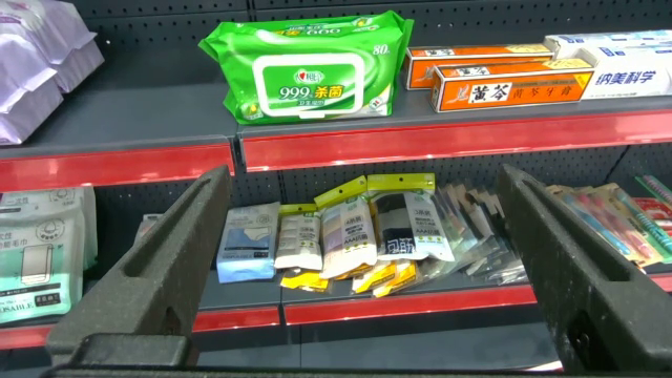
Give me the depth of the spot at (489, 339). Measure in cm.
101.3

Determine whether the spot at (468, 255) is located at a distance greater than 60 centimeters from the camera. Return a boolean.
true

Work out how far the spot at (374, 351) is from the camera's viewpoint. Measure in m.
0.987

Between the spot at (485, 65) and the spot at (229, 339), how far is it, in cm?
88.4

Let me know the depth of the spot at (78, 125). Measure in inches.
16.8

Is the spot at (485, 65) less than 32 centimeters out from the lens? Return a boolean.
false

